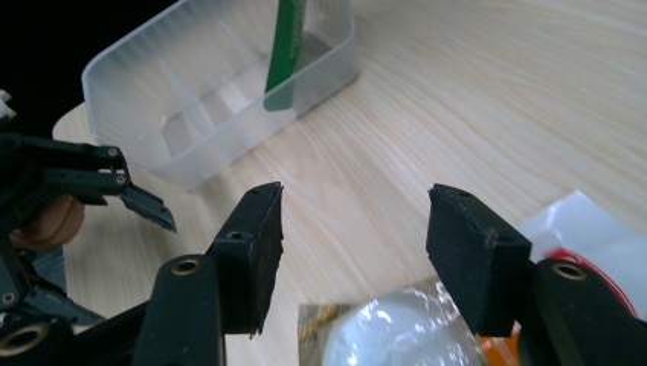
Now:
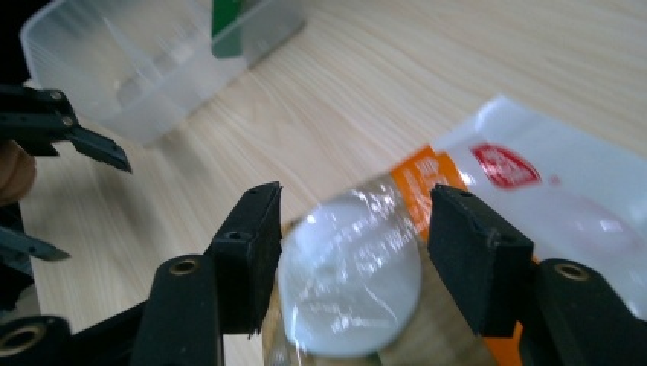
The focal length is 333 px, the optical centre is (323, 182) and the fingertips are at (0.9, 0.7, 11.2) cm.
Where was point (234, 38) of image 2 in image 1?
[287, 92]
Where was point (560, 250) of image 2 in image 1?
out of view
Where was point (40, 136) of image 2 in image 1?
[93, 191]
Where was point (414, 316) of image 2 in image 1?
out of view
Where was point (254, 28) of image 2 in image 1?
[307, 81]
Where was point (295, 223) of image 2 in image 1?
[343, 312]
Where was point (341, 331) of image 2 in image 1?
out of view
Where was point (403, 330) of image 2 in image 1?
out of view
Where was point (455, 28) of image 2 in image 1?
[522, 99]
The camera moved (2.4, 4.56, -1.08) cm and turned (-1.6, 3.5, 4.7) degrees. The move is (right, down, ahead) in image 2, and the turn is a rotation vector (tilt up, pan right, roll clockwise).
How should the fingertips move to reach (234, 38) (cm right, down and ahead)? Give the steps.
Match in image 1: (287, 92)
Lens distortion: small
With the camera's turn undone = (287, 92) rotated by (1.6, -3.5, -4.7) degrees = (258, 85)
Parallax in y = 85 - 38 = 47 px
Pixels from centre = 85 - 182 = -97 px
Depth = (focal length * move down - pixels from centre * move ahead) / parallax = (333 * 4.56 - (-97) * (-1.08)) / 47 = (1518.48 - 104.76) / 47 = 1413.72 / 47 = 30.1 cm
Right of the camera = (x - centre x) * depth / focal length = (234 - 323) * 30.1 / 333 = -8.0 cm
Down from the camera = (y - centre y) * depth / focal length = (38 - 182) * 30.1 / 333 = -13.0 cm
Offset = (right, down, depth) - fingertips = (-8.0, -13.0, 30.1) - (0.9, 0.7, 11.2) = (-8.9, -13.7, 18.9) cm
Between the fingers? no
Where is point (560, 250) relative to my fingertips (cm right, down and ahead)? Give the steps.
Match in image 1: out of view, so can't triangulate
Depth by eye ≈ 13.7 cm
Right of the camera = (x - centre x) * depth / focal length = (560 - 323) * 13.7 / 333 = 9.8 cm
Down from the camera = (y - centre y) * depth / focal length = (250 - 182) * 13.7 / 333 = 2.8 cm
Offset = (right, down, depth) - fingertips = (9.8, 2.8, 13.7) - (0.9, 0.7, 11.2) = (8.9, 2.1, 2.5) cm
Between the fingers? no
